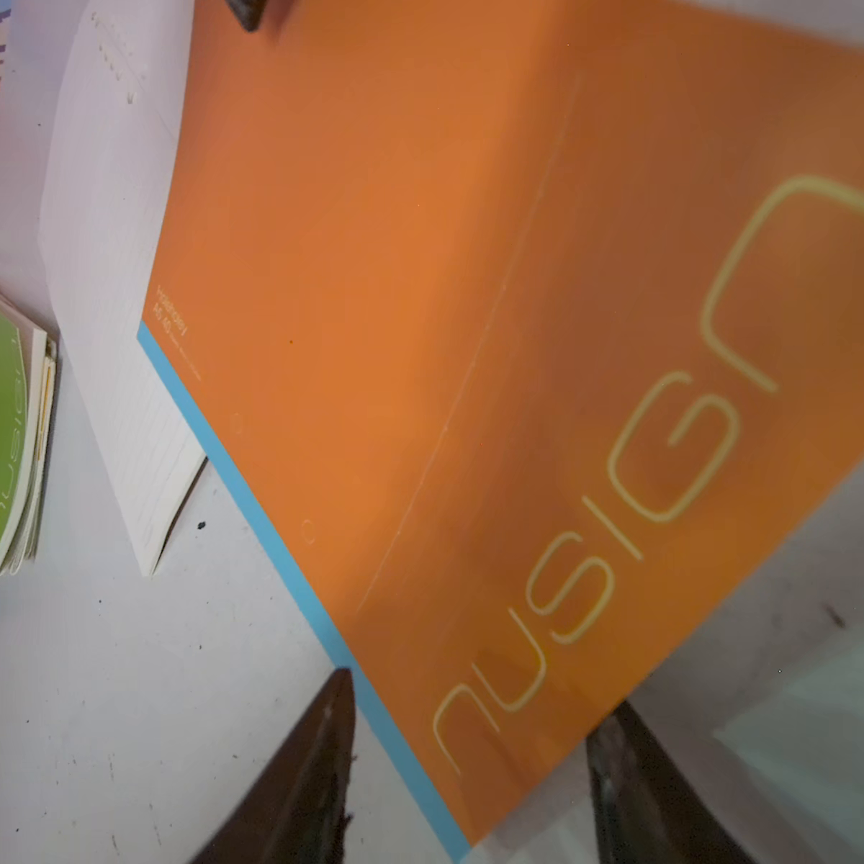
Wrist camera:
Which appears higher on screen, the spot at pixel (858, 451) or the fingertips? The spot at pixel (858, 451).
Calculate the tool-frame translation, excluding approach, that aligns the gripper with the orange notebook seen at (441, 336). Left by 5 mm and up by 56 mm.
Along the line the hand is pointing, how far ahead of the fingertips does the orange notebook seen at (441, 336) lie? Approximately 41 mm.
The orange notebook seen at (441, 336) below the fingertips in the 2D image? No.
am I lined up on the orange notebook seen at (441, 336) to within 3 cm No.
